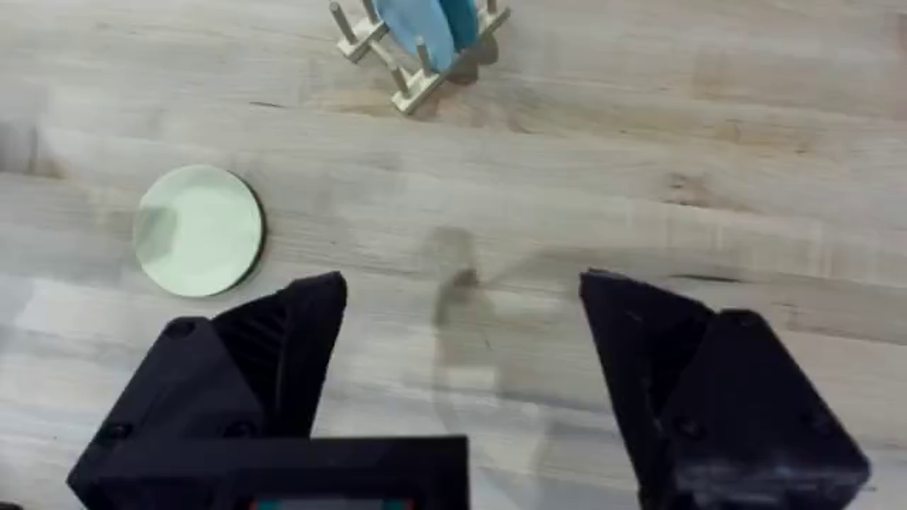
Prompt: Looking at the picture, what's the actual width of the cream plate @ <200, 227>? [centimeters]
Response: 12 centimeters

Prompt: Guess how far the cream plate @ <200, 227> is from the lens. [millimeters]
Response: 456 millimeters

